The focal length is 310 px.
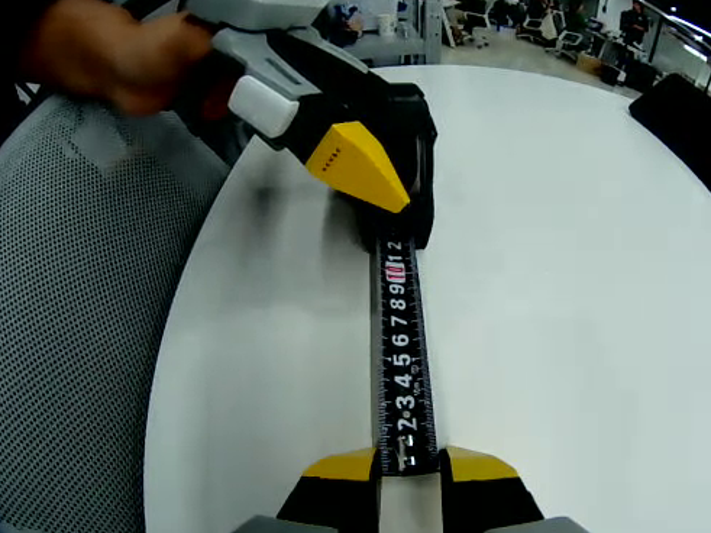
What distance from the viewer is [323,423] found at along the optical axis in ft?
0.425

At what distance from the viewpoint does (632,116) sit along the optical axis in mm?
310

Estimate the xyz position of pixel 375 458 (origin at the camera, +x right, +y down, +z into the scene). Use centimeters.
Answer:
(0.5, 6.5, 9.1)

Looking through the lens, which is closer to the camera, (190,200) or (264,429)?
(264,429)

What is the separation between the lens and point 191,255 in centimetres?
21.9

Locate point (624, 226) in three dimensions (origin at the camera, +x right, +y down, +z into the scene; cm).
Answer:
(20.6, -4.0, 17.1)

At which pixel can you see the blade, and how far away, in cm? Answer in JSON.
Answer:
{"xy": [403, 341], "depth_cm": 13.4}

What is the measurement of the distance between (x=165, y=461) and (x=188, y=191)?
0.228 metres

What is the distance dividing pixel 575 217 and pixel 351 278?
16.8 cm

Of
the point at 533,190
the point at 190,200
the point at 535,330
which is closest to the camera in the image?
the point at 535,330

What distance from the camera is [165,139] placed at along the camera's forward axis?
23.7 cm

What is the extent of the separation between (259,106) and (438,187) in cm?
14.1

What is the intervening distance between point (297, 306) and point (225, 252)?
3.23 inches

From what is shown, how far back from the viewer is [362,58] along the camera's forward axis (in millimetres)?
812

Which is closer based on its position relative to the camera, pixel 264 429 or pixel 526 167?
pixel 264 429

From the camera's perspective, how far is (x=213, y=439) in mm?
131

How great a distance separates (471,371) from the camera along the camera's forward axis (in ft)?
0.435

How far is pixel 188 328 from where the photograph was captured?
177 mm
